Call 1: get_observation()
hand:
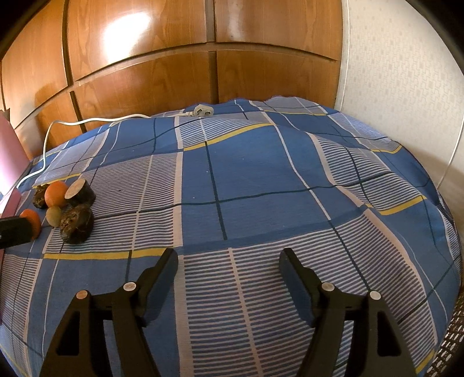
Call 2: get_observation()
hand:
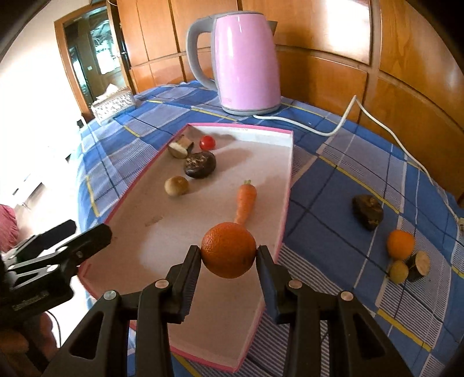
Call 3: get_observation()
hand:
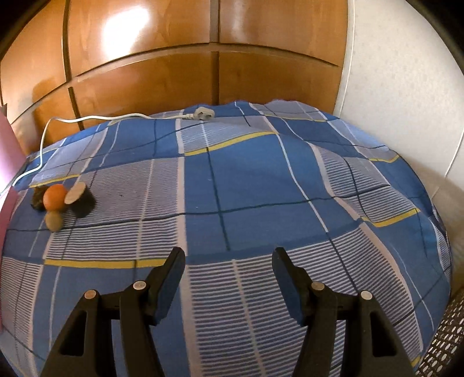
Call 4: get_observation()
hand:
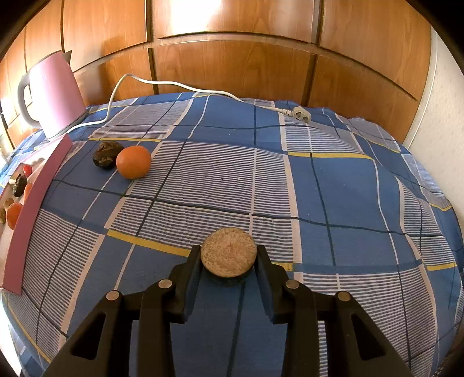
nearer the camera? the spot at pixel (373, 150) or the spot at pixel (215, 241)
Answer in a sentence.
Weighing the spot at pixel (373, 150) against the spot at pixel (215, 241) for camera distance, the nearer is the spot at pixel (215, 241).
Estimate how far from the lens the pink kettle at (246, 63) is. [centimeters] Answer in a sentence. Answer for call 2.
Measured from the camera, the pink kettle at (246, 63) is 26.2 cm away.
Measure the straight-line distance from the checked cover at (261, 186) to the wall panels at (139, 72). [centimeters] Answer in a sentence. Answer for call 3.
The direct distance between the checked cover at (261, 186) and the wall panels at (139, 72) works out to 38.4 cm.
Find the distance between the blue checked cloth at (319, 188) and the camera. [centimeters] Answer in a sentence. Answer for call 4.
Looking through the camera, the blue checked cloth at (319, 188) is about 18.0 cm away.
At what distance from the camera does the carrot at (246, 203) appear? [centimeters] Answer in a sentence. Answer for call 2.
Seen from the camera, the carrot at (246, 203) lies at a depth of 18.3 cm.
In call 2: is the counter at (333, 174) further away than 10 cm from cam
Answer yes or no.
yes
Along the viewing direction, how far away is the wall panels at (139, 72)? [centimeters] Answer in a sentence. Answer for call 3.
In camera coordinates, the wall panels at (139, 72) has a depth of 29.3 cm.
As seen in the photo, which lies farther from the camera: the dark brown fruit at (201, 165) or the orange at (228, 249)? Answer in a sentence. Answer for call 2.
Of the dark brown fruit at (201, 165) and the orange at (228, 249), the more distant from the viewpoint is the dark brown fruit.
